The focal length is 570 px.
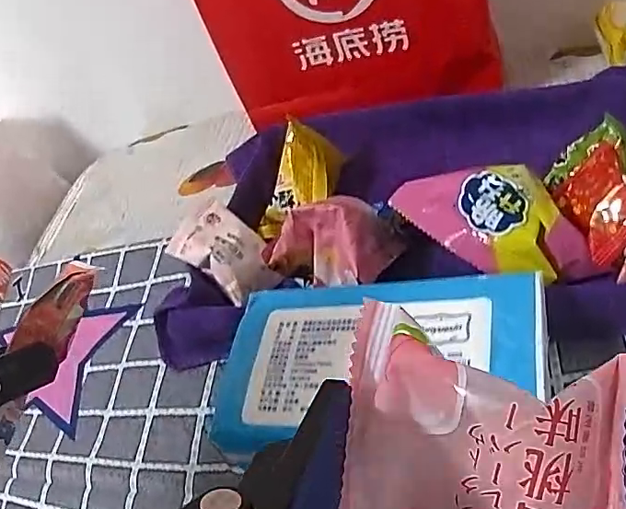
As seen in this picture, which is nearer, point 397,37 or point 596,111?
point 596,111

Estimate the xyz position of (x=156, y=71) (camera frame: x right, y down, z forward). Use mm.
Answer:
(-190, -202, 612)

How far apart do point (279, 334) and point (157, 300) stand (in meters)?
0.186

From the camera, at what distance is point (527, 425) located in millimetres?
100

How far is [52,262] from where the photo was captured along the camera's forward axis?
52.5 cm

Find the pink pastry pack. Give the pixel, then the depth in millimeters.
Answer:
(486, 453), 102 millimeters

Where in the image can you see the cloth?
(621, 111)

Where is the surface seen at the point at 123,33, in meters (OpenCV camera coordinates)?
(-0.227, -0.239, 0.584)

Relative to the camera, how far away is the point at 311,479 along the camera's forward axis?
0.289 ft

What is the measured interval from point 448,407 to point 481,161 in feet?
1.074

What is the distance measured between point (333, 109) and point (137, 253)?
21.0 cm

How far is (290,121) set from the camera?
402 millimetres

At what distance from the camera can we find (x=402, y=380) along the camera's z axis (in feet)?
0.368

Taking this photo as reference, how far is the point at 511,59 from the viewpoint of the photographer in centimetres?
51.4

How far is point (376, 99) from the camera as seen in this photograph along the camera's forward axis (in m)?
0.461

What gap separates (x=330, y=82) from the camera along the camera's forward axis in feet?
1.509

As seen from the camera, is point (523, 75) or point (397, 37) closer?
point (397, 37)

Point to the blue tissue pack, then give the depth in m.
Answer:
[307,355], 0.263 m

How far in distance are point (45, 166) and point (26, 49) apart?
149mm

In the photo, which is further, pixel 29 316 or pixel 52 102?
pixel 52 102
